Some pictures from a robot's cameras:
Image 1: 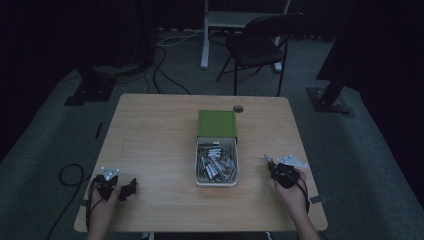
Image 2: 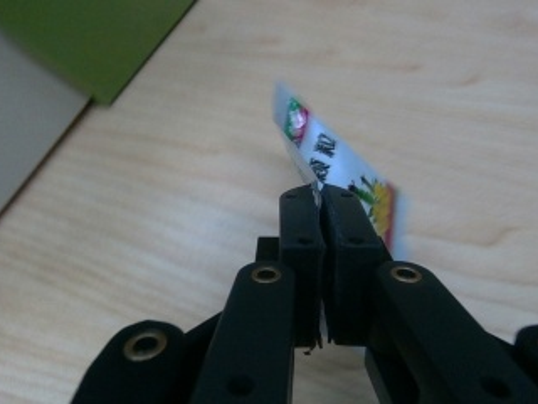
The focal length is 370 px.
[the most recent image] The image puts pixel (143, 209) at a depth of 16.0 cm.
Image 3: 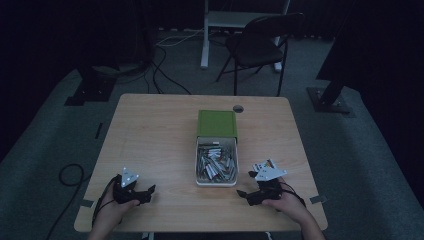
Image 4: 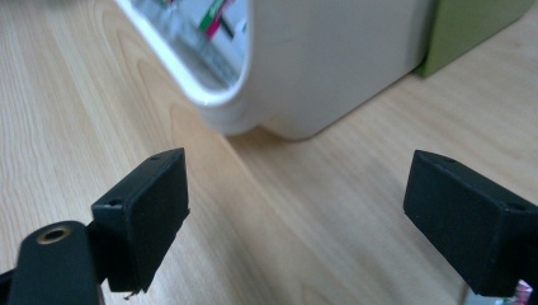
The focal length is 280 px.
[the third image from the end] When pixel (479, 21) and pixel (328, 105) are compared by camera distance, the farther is pixel (479, 21).
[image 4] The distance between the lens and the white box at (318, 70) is 11.3 cm.
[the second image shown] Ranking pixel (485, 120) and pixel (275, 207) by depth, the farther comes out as pixel (485, 120).
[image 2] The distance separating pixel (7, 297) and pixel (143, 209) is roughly 5.9 cm.
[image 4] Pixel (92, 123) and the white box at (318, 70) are 14.2 cm apart.
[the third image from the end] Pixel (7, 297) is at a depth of 14.0 cm.
